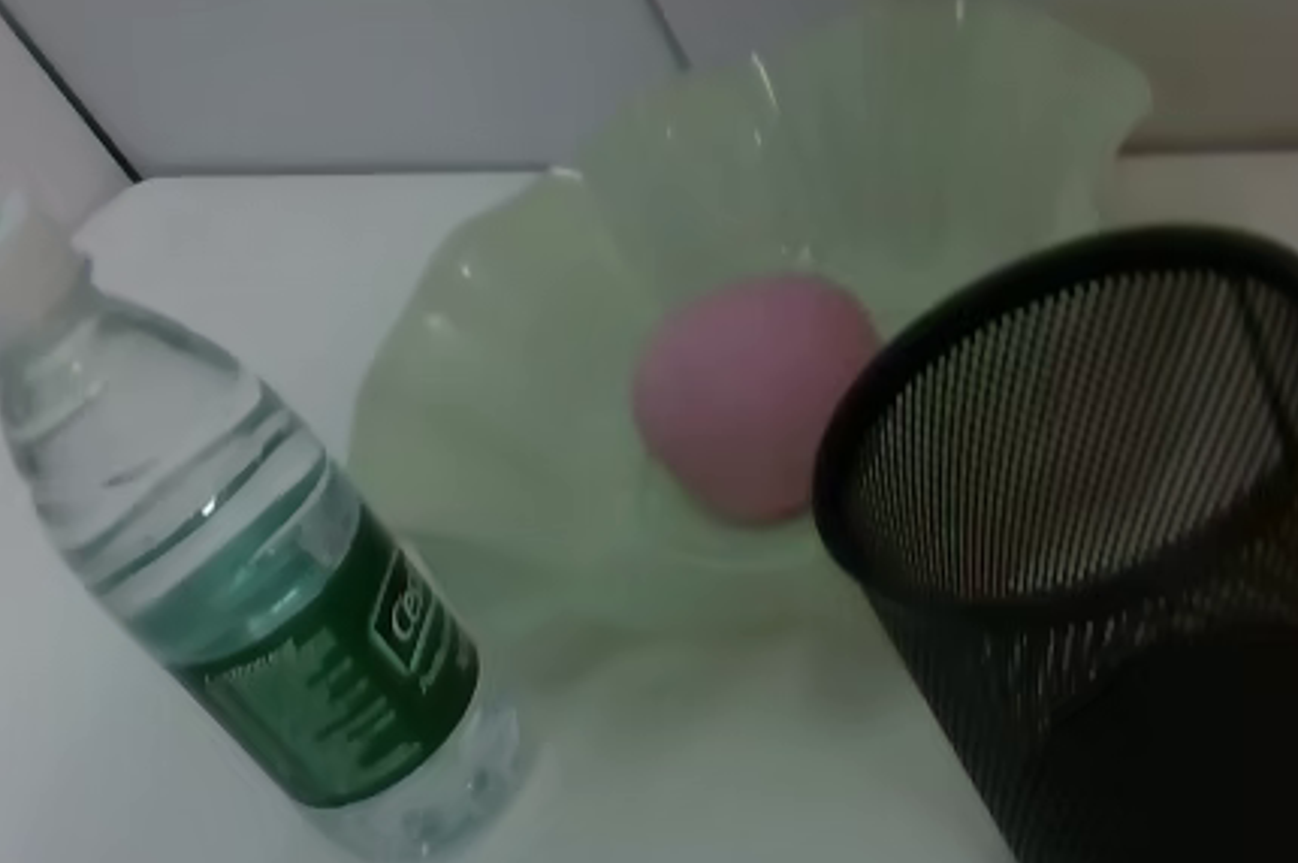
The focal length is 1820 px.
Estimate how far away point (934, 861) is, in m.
0.37
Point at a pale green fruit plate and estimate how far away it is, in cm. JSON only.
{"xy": [913, 146], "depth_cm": 49.8}
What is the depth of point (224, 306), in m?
0.73
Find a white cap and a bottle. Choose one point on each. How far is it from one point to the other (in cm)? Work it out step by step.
White cap: at (1, 267), depth ≈ 35.1 cm
Bottle: at (188, 496), depth ≈ 37.7 cm
Offset in the image plane ≈ 5.1 cm
Depth offset = 37.7 − 35.1 = 2.6 cm
Straight-line distance = √(offset in the image plane² + depth offset²) = √(5.1² + 2.6²) = 5.7 cm
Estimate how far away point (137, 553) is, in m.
0.38
